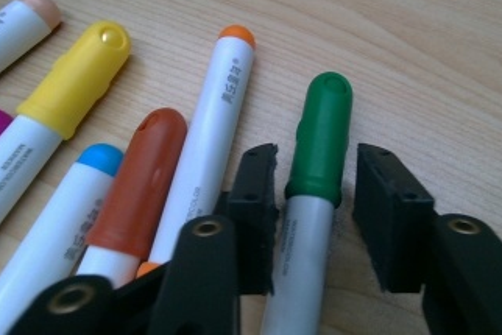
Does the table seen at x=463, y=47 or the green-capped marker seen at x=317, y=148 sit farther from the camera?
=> the table
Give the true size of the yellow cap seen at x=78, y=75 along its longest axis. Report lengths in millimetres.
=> approximately 44 mm
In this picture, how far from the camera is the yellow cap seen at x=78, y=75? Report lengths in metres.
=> approximately 0.116 m
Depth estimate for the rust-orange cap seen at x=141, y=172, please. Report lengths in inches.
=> approximately 4.0 in
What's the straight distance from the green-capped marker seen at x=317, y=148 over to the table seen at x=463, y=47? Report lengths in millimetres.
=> approximately 88 mm
